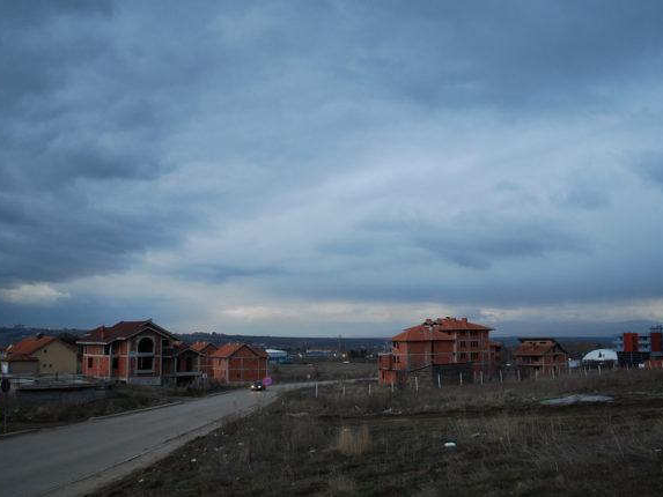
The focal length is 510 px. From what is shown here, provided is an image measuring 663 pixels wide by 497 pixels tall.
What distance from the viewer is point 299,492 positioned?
11101 mm

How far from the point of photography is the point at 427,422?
2263 cm

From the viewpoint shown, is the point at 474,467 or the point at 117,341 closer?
the point at 474,467

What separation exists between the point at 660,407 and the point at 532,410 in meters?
5.43

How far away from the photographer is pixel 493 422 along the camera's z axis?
708 inches

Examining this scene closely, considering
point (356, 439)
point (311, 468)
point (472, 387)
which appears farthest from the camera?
point (472, 387)

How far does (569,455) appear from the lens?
11.1 metres

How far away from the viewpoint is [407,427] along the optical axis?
21.3 m

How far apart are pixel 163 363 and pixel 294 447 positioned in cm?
5554

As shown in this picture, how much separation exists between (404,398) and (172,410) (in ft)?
54.3

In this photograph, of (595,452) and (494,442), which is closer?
(595,452)

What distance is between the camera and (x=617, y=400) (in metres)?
26.3

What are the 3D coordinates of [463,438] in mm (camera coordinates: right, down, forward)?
(4194, 6041, 16061)

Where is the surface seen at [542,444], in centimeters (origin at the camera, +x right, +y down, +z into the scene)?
(560, 522, 1333)

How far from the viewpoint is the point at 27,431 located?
2581cm

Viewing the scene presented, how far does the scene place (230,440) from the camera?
66.0ft

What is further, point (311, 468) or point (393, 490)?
point (311, 468)

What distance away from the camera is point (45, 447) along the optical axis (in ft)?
68.8

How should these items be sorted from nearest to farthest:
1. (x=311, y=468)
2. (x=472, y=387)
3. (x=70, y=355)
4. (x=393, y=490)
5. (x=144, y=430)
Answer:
1. (x=393, y=490)
2. (x=311, y=468)
3. (x=144, y=430)
4. (x=472, y=387)
5. (x=70, y=355)

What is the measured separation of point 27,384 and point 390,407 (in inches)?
1013

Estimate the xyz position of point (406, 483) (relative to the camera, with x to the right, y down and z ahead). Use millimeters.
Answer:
(1626, 5061, 10955)

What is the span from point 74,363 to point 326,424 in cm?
6847

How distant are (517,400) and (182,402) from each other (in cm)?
2947
